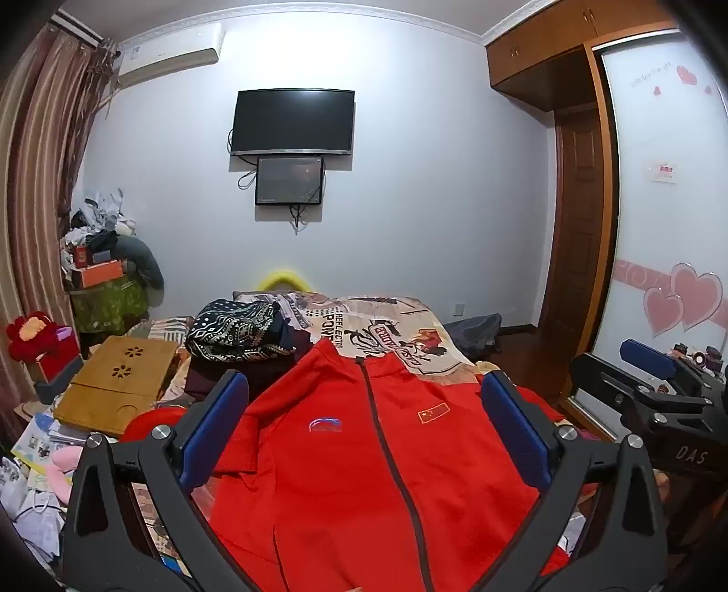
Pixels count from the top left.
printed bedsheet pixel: x=391, y=328
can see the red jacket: yep
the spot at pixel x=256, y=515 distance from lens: 0.8 feet
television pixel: x=294, y=121
